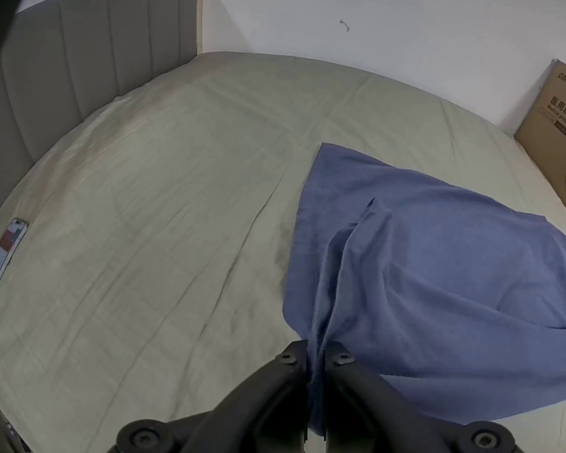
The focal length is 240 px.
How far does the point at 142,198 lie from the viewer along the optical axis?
0.847 feet

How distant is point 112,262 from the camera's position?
0.202m

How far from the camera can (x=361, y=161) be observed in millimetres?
310

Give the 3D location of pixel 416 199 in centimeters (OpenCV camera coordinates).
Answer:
(16.3, -3.5, 25.8)

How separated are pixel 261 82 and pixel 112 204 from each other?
1.514 ft

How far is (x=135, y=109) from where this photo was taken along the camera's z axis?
42.6 centimetres

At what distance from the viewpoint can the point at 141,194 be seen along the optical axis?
262 mm

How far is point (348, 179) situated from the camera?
11.10 inches

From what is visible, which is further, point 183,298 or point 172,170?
point 172,170

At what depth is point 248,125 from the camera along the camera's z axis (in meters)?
0.371

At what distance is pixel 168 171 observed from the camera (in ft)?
0.949

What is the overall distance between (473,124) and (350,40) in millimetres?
557

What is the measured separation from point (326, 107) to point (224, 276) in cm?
40.5

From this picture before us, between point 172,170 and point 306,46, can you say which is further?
point 306,46

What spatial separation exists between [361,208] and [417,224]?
66 mm

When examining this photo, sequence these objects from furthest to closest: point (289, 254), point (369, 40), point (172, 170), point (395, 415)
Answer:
1. point (369, 40)
2. point (172, 170)
3. point (289, 254)
4. point (395, 415)

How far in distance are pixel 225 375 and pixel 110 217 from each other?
22.2 cm

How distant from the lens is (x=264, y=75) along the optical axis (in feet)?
1.889

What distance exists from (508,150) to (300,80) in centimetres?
72.6

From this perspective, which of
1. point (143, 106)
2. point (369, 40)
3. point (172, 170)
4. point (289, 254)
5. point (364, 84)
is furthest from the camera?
point (369, 40)

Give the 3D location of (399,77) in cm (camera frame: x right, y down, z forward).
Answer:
(44.8, -62.2, 76.3)

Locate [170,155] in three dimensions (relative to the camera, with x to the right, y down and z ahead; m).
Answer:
(-0.164, -0.103, 0.313)

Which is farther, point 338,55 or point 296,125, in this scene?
point 338,55
